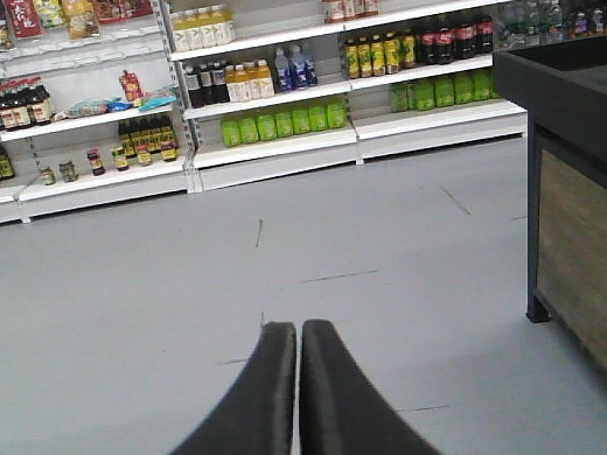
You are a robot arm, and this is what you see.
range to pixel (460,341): 66.3 in
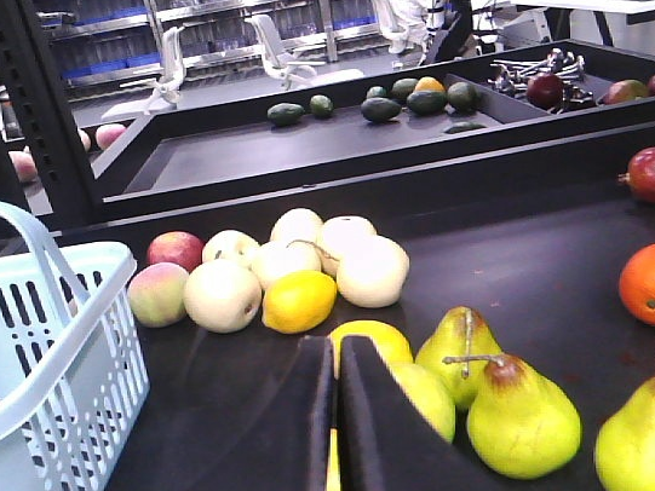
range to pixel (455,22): 98.3 in
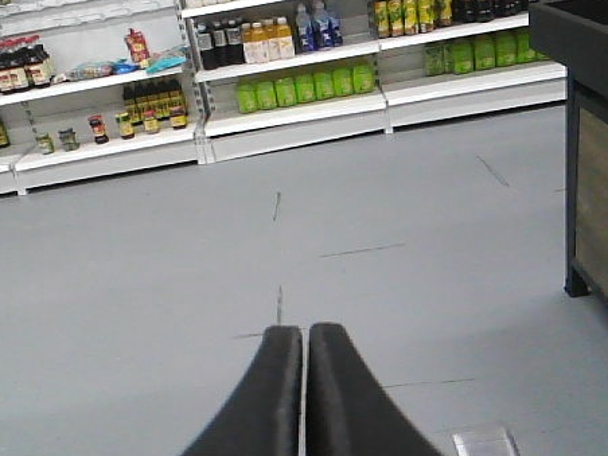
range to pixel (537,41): 60.0 in
